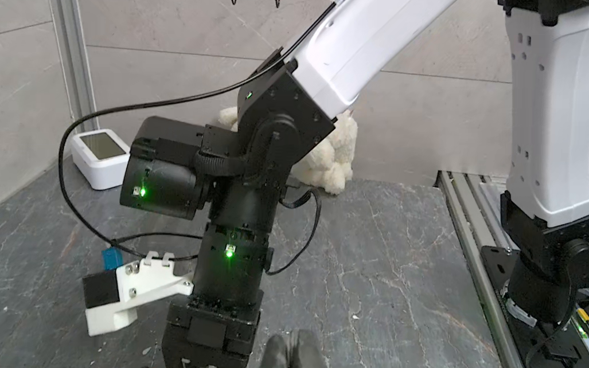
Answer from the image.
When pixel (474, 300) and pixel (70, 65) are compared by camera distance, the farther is pixel (70, 65).
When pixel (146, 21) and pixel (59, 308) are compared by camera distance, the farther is pixel (146, 21).
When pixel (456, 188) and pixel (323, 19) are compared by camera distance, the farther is pixel (456, 188).
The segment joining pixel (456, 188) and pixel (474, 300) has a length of 26.5 cm.
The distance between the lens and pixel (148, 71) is 74.4 cm.
